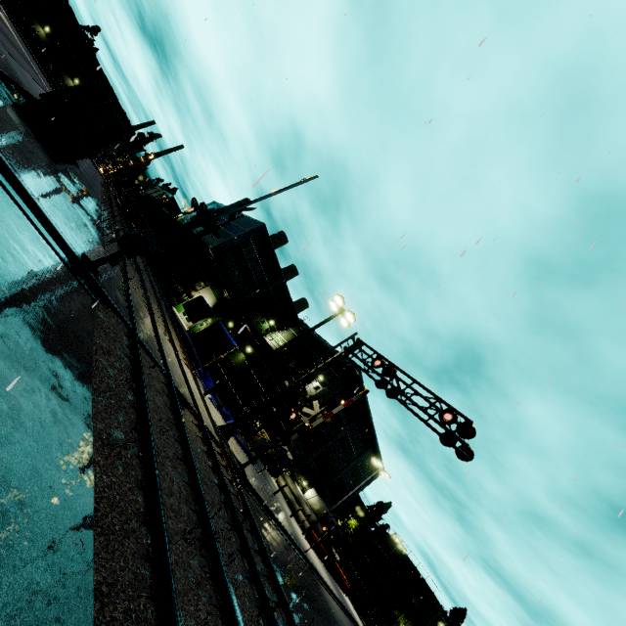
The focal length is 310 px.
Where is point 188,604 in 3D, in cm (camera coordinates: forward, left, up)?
(441, 176, -411)

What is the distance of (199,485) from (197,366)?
584 inches

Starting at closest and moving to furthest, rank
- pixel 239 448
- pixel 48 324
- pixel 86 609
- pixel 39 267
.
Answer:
pixel 86 609
pixel 48 324
pixel 39 267
pixel 239 448

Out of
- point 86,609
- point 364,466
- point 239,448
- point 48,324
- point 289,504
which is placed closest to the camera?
point 86,609

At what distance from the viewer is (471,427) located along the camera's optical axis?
11.6 metres

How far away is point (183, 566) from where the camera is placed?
16.0ft

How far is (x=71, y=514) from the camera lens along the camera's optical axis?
3.40 metres

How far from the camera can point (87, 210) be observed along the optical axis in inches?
642

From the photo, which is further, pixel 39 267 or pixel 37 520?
pixel 39 267

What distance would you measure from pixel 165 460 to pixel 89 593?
3.77 meters

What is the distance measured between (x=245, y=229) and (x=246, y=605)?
4045 centimetres

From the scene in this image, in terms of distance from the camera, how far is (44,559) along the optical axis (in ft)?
9.14

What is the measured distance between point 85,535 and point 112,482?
103 centimetres

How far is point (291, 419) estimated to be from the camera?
1647 centimetres

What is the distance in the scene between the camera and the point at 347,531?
61969 mm

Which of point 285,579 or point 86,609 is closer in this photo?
point 86,609

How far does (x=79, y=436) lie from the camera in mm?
4359

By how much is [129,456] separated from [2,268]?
3584 mm

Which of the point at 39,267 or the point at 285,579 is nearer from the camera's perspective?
the point at 39,267

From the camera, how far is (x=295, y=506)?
3469 cm

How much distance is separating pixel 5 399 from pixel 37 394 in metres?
0.61

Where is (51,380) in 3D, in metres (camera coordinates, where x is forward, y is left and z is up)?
(4.47, 3.74, -0.96)

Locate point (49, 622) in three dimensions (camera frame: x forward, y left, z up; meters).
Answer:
(2.52, 2.12, -2.49)
